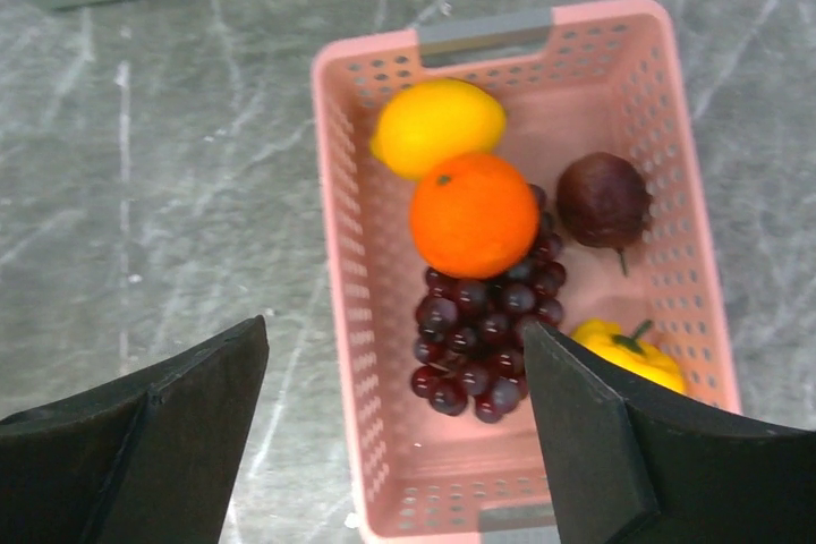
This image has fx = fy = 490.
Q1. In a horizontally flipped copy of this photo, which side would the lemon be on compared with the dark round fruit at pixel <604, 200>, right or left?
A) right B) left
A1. A

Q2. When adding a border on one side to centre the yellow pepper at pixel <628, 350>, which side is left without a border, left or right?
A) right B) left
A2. B

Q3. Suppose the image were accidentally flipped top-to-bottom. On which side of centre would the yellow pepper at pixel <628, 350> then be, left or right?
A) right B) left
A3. A

